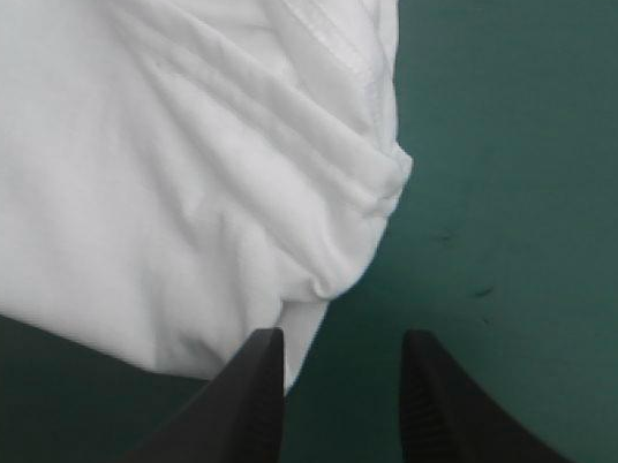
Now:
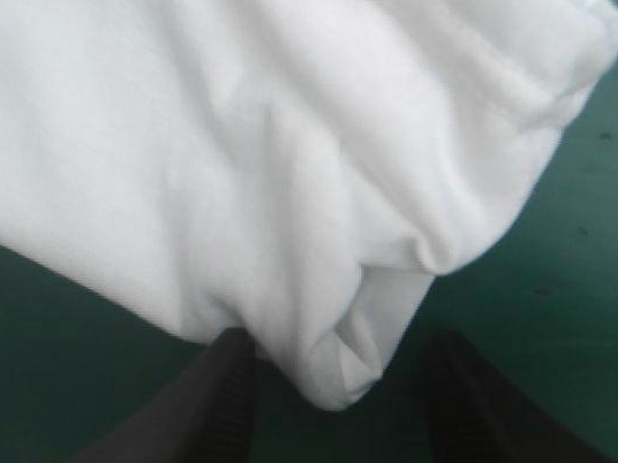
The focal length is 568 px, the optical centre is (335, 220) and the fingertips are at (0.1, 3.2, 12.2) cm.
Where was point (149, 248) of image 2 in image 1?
[134, 311]
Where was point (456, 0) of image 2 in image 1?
[325, 152]
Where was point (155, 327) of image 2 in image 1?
[135, 368]
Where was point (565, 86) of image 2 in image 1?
[383, 194]
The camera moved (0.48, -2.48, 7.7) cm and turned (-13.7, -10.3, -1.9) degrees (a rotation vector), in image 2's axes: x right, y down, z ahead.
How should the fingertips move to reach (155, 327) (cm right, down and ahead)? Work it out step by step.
Match in image 1: (135, 368)
Lens distortion: small
Without the rotation = (135, 368) rotated by (13.7, 10.3, 1.9) degrees = (246, 221)
Disparity in y = 221 - 327 = -106 px
Pixels from centre = 221 - 220 = 1 px
Depth = (focal length · move down - pixels from centre · move ahead) / disparity = (568 · (-2.48) - 1 · 7.7) / (-106) = (-1408.64 - 7.7) / (-106) = -1416.34 / (-106) = 13.4 cm
Right of the camera = (x - centre x) · depth / focal length = (155 - 335) · 13.4 / 568 = -4.2 cm
Down from the camera = (y - centre y) · depth / focal length = (327 - 220) · 13.4 / 568 = 2.5 cm
Offset = (right, down, depth) - fingertips = (-4.2, 2.5, 13.4) - (0.1, 3.2, 12.2) = (-4.3, -0.7, 1.2) cm
Between the fingers? maybe
